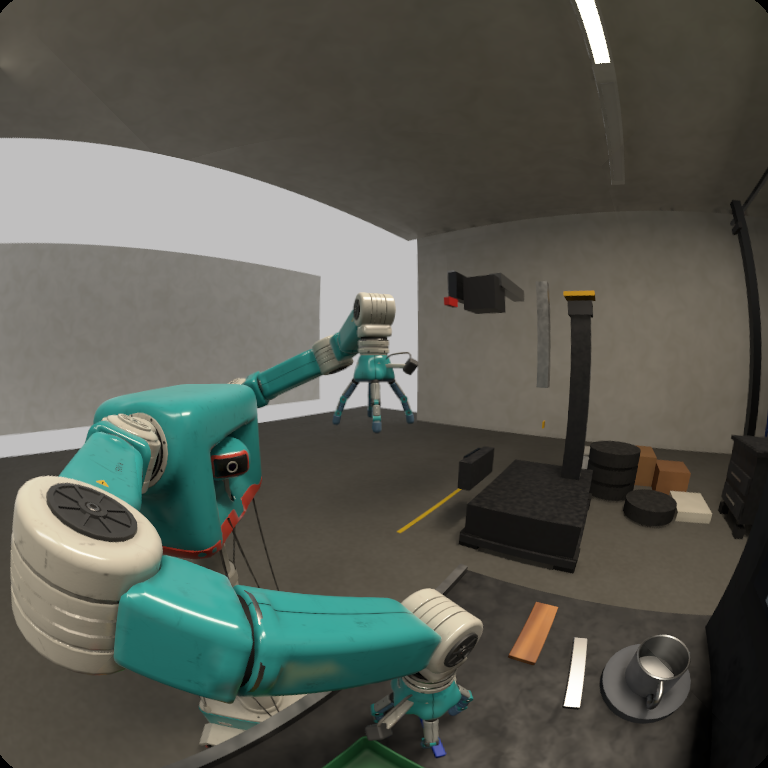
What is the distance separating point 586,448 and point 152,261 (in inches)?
371.95

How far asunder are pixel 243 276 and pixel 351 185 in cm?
503.2

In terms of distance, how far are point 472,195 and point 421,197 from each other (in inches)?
35.14

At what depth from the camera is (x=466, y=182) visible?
169.83 inches

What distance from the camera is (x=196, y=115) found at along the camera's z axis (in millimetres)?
2301

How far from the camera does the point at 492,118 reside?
8.792ft

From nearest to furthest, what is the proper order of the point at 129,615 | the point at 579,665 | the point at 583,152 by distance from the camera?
1. the point at 129,615
2. the point at 579,665
3. the point at 583,152

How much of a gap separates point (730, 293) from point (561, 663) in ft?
21.143

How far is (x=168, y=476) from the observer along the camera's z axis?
1.332 ft

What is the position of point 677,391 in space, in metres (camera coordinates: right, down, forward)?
(4.936, 0.126, 3.825)

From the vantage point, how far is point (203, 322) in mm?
7410

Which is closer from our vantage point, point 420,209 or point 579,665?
point 579,665

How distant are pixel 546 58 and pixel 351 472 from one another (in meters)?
5.052

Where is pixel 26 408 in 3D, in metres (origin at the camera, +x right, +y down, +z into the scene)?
(-7.751, 0.531, 3.829)

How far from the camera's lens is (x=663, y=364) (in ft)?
13.047

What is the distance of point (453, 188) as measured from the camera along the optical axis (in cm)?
455.4

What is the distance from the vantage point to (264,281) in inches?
344.65

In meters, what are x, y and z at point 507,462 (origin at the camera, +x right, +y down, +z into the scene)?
(1.711, 1.087, 4.149)

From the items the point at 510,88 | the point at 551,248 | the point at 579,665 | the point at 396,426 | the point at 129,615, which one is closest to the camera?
the point at 129,615

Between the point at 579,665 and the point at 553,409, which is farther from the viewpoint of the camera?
the point at 553,409

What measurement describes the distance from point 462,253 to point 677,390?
498.5 cm

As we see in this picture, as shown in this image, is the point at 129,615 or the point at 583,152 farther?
the point at 583,152

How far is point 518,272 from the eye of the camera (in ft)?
18.221
